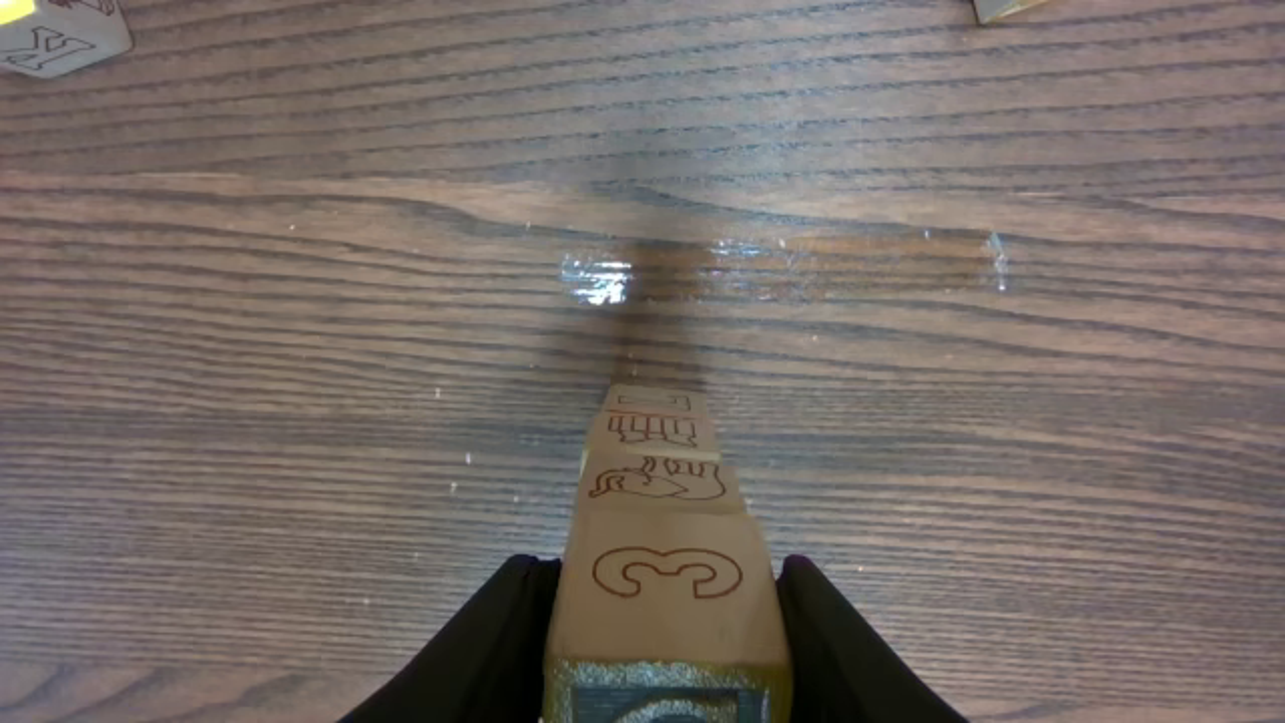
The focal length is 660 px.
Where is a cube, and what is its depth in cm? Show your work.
Position in the image: (667, 645)
Edge pixels: (555, 616), (780, 616)
Apparent span = 780 - 555 = 225 px
True span ≈ 2.7 cm
Depth = focal length × true span / apparent span = 660 × 2.7 / 225 = 7.9 cm
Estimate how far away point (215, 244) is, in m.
0.195
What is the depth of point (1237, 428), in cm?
19.7
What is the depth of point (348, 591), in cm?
21.5
